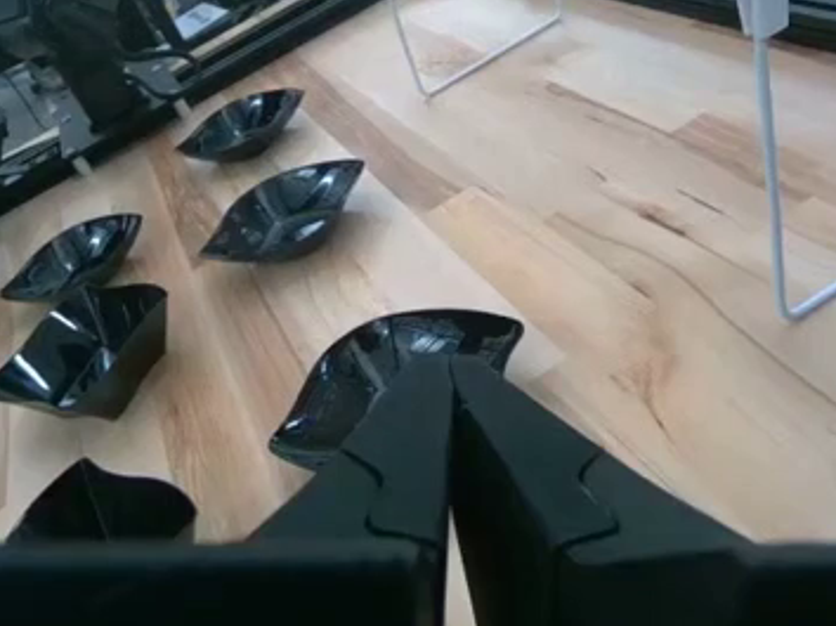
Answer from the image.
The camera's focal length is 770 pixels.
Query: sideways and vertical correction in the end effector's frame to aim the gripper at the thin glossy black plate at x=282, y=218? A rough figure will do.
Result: You'd move 7 cm to the left and 9 cm down.
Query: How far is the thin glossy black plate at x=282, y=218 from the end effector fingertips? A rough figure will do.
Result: 37 cm in a straight line.
